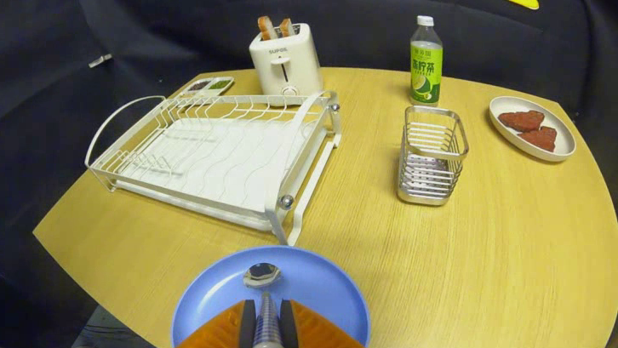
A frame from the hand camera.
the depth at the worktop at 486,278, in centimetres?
23.2cm.
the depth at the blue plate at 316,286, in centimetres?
24.6cm.
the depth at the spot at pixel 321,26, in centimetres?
69.1cm.
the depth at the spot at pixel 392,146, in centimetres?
42.6cm.
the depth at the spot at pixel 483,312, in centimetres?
20.3cm.
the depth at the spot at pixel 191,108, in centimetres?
63.4cm.
